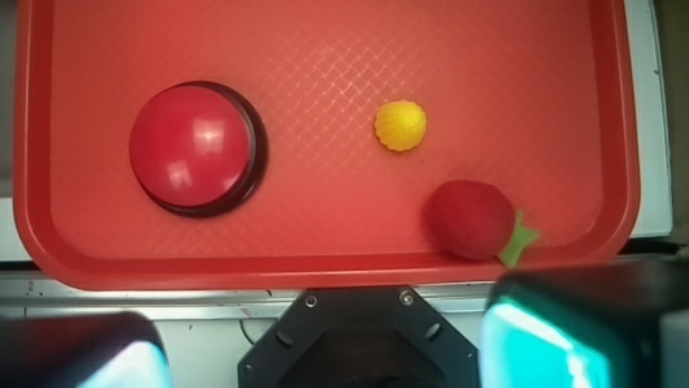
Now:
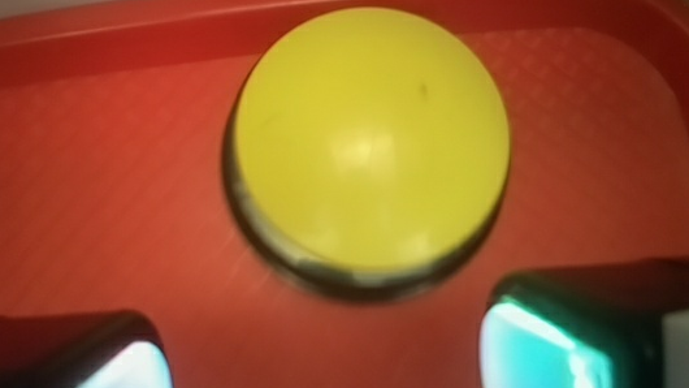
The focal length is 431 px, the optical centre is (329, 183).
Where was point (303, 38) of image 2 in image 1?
out of view
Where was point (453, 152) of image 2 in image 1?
out of view
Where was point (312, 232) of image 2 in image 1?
out of view
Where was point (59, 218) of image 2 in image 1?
out of view
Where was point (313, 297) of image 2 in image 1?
out of view
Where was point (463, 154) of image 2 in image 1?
out of view
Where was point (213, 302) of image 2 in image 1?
out of view
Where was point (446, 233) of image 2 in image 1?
out of view
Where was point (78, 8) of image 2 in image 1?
out of view
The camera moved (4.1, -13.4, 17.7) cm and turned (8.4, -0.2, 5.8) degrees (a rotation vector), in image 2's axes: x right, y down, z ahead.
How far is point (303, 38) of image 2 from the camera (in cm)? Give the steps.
Same point in image 1: out of view, so can't triangulate
Depth by eye ≈ 11.1 cm
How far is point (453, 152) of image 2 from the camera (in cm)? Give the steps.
Same point in image 1: out of view, so can't triangulate
Depth by eye ≈ 10.2 cm
